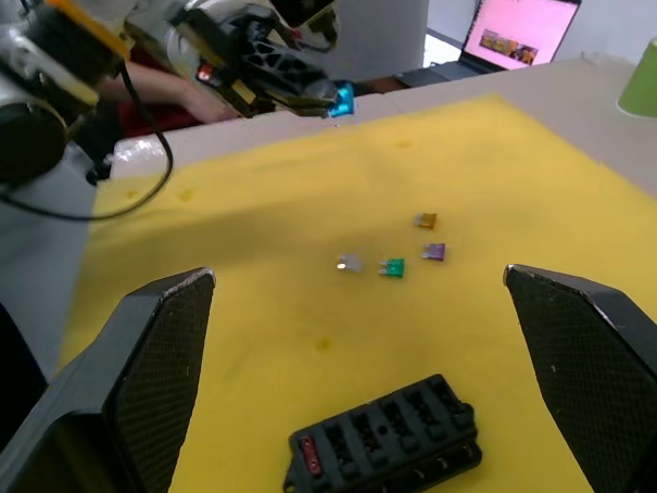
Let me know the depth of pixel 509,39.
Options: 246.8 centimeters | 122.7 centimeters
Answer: 122.7 centimeters
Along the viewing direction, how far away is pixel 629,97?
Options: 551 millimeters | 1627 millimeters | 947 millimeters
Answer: 551 millimeters
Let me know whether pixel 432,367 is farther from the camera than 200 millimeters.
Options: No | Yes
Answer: Yes
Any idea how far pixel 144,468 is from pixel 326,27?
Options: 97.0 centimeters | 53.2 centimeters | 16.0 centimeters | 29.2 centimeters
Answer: 29.2 centimeters
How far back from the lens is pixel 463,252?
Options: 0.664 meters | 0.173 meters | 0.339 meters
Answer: 0.339 meters
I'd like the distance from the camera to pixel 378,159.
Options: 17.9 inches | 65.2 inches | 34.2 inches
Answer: 17.9 inches
